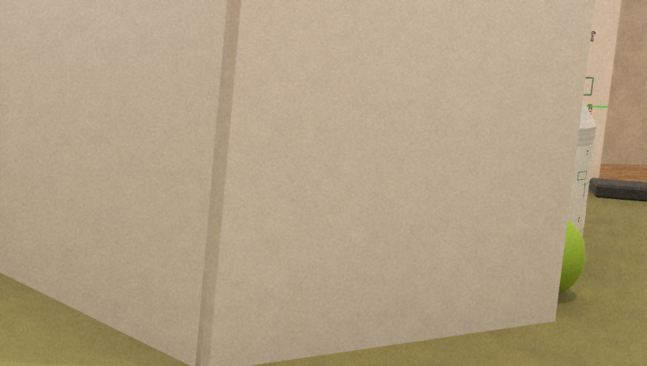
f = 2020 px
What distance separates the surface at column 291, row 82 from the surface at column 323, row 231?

Roughly 0.10 m.

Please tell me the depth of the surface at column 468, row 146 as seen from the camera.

The depth is 1.24 m.

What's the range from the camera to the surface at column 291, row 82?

It's roughly 1.14 m from the lens.

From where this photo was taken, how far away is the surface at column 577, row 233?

1.37 m.

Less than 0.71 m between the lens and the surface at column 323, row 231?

no

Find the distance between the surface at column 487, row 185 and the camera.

I'd say 1.26 m.

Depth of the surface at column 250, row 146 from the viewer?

1.13 m.

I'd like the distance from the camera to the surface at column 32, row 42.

I'd estimate 1.27 m.

